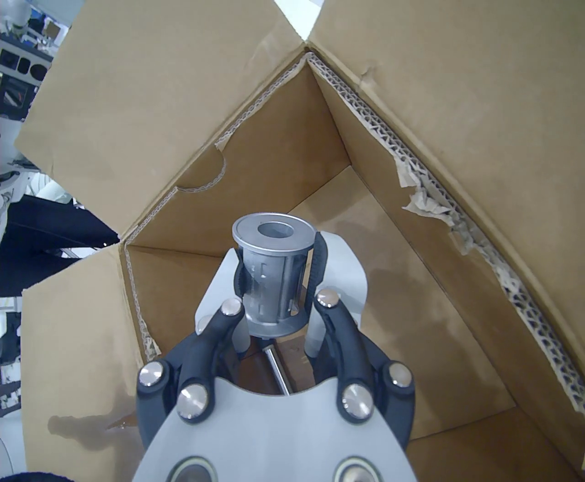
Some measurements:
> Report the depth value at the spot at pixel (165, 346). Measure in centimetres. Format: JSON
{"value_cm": 19.1}
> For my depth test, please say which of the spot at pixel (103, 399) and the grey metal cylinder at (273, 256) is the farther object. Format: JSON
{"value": "spot at pixel (103, 399)"}
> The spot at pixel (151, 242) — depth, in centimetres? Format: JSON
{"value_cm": 22.9}
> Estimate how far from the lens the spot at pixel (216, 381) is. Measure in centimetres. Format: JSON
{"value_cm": 6.1}
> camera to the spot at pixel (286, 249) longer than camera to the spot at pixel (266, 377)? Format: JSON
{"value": false}
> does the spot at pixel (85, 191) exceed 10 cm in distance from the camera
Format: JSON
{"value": true}
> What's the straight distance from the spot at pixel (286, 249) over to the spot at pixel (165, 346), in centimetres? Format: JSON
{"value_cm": 16.0}
